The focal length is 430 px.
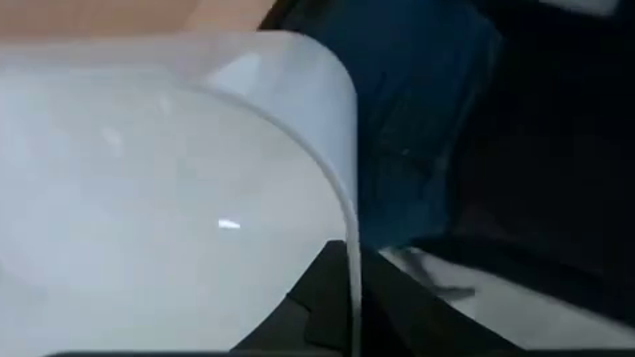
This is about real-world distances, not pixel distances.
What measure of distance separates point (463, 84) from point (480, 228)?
206 millimetres

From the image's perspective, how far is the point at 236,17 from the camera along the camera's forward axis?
310 mm

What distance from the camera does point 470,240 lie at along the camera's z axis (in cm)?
62.8

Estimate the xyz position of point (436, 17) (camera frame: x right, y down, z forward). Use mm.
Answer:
(159, -214, 583)

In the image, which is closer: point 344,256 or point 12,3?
point 344,256

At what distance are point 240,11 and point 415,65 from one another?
34.7 cm

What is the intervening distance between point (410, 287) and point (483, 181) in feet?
1.869

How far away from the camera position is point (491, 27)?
0.610 m

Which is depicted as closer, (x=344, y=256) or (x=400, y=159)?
(x=344, y=256)

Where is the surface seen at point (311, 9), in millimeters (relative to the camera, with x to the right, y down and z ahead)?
(-5, -126, 325)

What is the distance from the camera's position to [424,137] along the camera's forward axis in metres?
0.637

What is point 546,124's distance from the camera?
1.801ft

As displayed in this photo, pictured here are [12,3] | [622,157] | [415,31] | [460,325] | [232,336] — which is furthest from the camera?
[415,31]

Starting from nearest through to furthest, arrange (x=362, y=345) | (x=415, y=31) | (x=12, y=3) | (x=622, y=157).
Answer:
(x=362, y=345) < (x=12, y=3) < (x=622, y=157) < (x=415, y=31)

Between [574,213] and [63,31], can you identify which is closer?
[63,31]

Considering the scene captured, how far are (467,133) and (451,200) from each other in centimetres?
10.0

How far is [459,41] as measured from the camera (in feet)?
1.977

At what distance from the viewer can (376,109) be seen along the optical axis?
0.605 m

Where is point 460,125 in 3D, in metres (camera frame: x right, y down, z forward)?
(0.210, -0.077, 0.640)

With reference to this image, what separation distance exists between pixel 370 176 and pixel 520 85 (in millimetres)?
237

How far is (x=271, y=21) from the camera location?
31.9 centimetres

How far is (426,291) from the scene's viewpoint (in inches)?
3.00

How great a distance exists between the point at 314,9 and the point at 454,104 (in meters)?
0.365
